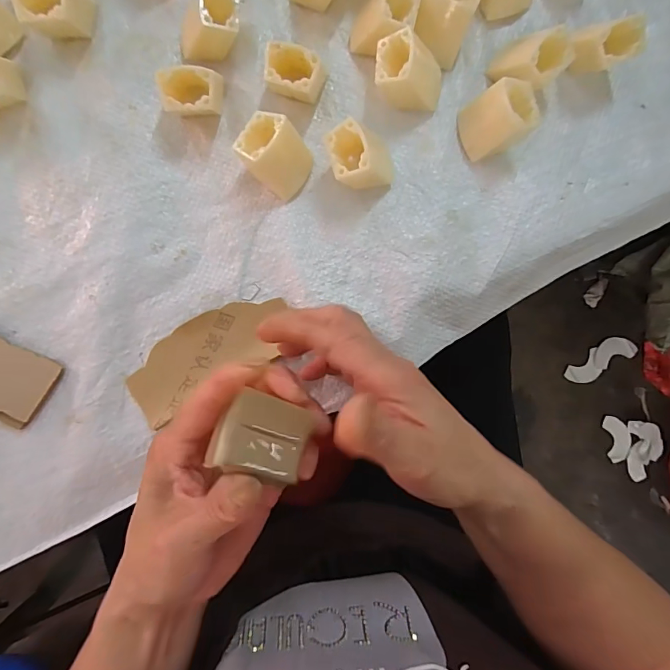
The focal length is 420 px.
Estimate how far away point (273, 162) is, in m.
0.259
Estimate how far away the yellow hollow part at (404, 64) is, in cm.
28.4
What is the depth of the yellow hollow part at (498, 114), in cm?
28.5
